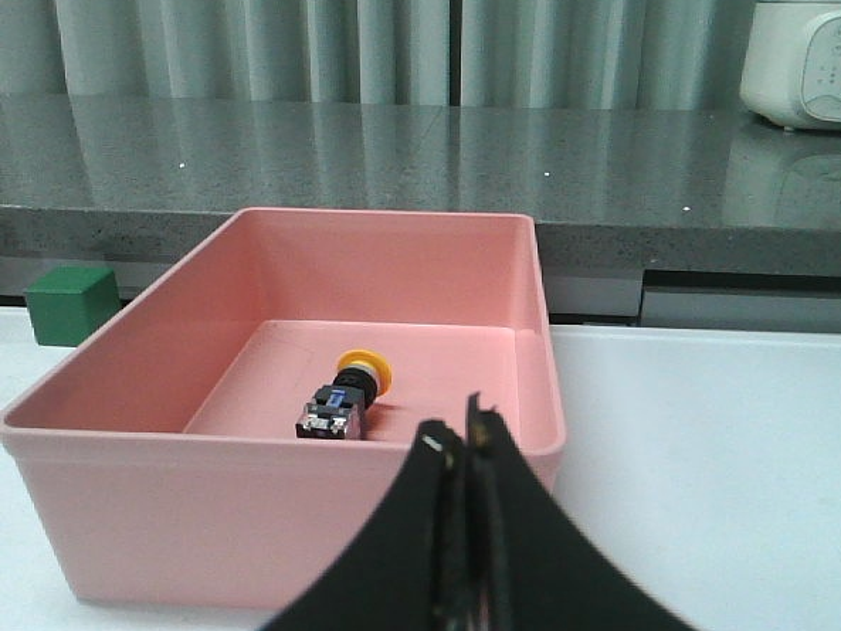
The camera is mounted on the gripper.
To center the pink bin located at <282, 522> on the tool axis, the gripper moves 7.5 cm left and 13.2 cm down.
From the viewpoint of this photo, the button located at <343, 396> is 42.4 cm away.
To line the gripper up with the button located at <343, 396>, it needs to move 6.9 cm left.
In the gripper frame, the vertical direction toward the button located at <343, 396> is down.
